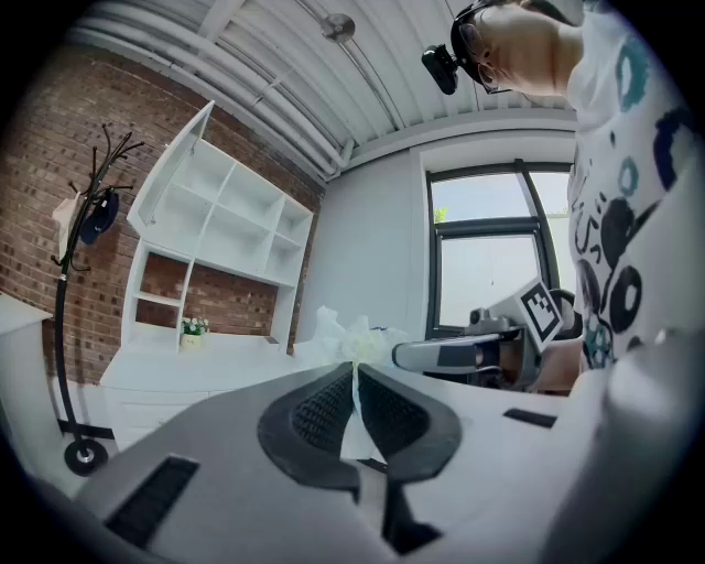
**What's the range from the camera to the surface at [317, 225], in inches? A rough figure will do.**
About 72in

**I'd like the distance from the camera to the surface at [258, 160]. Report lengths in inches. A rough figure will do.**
About 48in

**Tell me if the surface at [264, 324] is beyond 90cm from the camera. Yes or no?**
Yes

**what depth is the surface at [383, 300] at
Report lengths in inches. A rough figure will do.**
About 47in

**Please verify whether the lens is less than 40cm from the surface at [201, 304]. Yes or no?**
No

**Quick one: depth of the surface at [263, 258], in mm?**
About 1029mm

